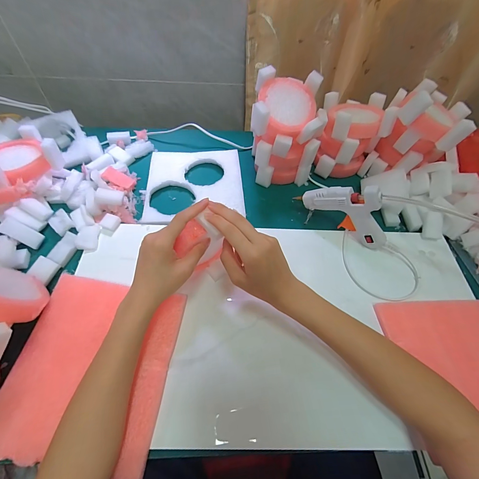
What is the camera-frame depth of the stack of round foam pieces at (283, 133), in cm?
48.0
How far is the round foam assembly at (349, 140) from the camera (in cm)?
52.1
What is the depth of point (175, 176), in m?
0.50
